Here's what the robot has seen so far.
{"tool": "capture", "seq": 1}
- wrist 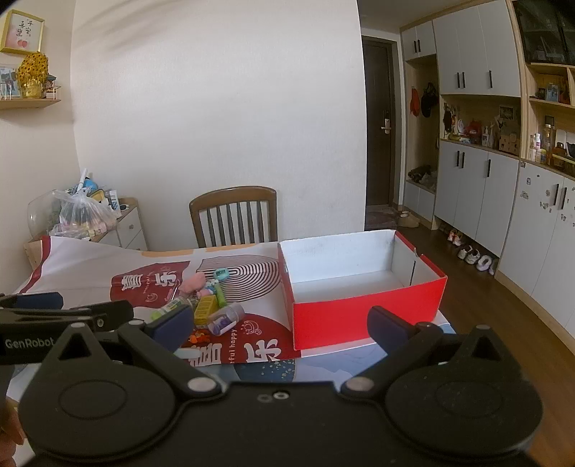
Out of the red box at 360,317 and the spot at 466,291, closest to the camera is the red box at 360,317.
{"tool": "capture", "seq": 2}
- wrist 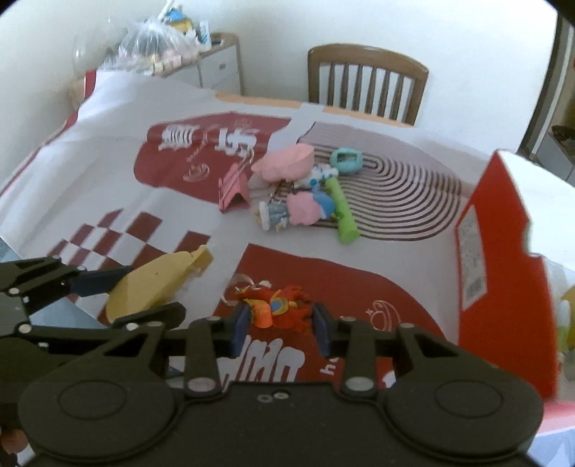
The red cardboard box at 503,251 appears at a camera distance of 146mm.
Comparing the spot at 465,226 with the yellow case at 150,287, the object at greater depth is the spot at 465,226.
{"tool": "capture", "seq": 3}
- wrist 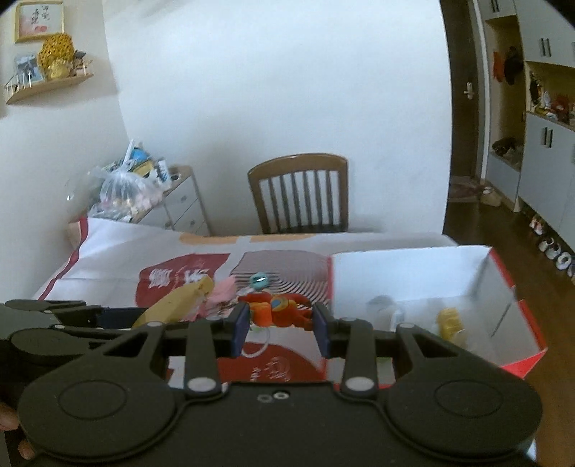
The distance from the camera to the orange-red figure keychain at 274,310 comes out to 135mm.
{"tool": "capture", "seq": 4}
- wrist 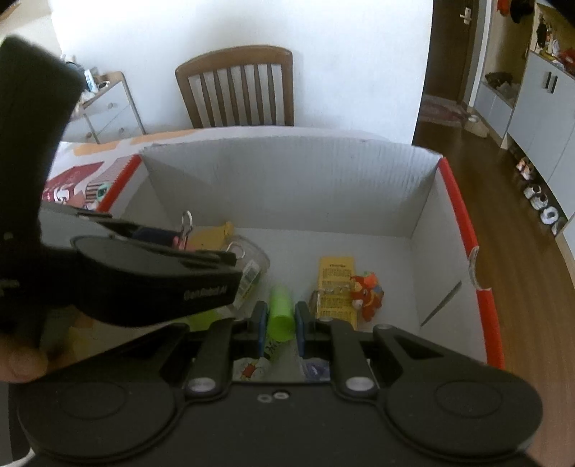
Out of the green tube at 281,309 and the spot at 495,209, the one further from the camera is the spot at 495,209.
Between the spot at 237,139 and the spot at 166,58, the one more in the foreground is the spot at 237,139.
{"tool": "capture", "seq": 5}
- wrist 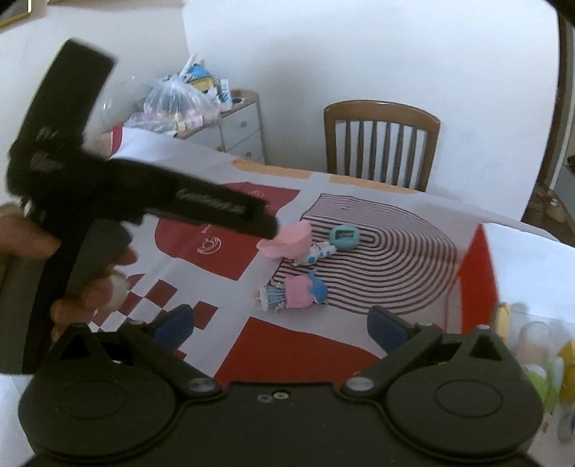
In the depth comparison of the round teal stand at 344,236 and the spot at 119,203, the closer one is the spot at 119,203.
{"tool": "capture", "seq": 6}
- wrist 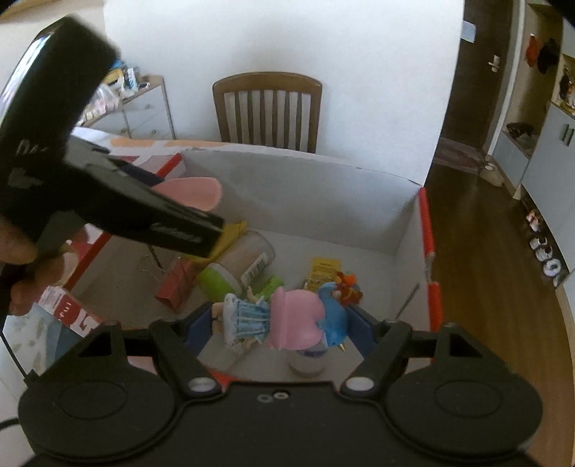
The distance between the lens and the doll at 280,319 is 123mm.
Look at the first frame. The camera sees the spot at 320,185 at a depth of 1414mm.
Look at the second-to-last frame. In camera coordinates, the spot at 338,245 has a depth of 328mm.
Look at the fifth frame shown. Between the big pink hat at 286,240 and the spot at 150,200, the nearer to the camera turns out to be the spot at 150,200.
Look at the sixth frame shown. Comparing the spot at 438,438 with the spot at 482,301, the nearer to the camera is the spot at 438,438.
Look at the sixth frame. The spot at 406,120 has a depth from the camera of 938mm.
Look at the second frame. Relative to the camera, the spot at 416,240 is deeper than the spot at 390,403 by 194mm.
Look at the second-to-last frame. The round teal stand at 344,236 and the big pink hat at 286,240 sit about 74mm from each other.
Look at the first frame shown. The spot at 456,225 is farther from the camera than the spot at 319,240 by 1554mm.
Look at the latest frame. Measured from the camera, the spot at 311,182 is 278mm away.
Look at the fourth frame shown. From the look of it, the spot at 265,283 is 244mm from the camera.
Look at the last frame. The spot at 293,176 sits 279mm from the camera.
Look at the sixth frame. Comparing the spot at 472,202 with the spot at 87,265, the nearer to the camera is the spot at 87,265.
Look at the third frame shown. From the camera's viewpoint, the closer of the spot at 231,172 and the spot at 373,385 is the spot at 373,385.
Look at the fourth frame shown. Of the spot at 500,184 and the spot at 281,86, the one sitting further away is the spot at 500,184.
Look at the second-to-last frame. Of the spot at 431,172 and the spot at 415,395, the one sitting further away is the spot at 431,172.
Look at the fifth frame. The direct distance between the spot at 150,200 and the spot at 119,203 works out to 16mm.
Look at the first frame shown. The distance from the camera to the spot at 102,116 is 1072mm.
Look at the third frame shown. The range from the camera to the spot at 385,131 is 1043mm.
